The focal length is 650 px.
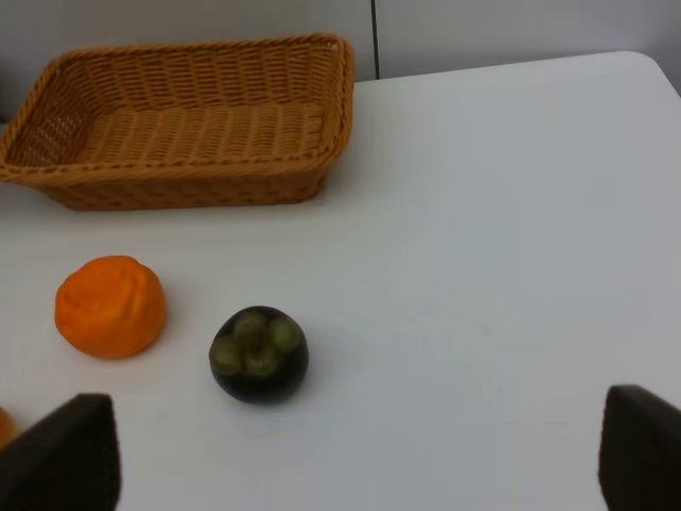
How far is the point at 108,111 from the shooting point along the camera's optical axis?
2.168ft

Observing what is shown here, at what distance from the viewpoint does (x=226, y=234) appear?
1.706ft

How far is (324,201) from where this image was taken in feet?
1.765

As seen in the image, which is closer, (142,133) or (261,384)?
(261,384)

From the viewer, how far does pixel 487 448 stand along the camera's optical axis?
38.2 cm

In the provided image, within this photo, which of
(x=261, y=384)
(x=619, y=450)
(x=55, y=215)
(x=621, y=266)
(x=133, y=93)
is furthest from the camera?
(x=133, y=93)

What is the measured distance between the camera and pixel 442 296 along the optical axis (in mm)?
463

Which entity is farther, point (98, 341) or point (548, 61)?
point (548, 61)

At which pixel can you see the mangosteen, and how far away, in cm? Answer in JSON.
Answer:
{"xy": [260, 355], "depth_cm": 38.6}

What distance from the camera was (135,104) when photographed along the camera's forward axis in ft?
2.159

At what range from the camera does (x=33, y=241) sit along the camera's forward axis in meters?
0.529

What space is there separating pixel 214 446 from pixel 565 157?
36.9 cm

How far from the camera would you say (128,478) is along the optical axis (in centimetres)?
39.1

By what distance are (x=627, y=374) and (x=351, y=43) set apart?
42.0cm

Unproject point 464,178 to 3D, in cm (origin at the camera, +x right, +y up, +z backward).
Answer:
(10.2, 6.6, -54.7)

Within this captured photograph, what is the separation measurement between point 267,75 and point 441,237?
0.255 meters

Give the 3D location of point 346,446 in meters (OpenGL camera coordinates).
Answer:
(0.002, -0.115, -0.393)

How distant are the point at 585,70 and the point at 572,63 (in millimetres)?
16
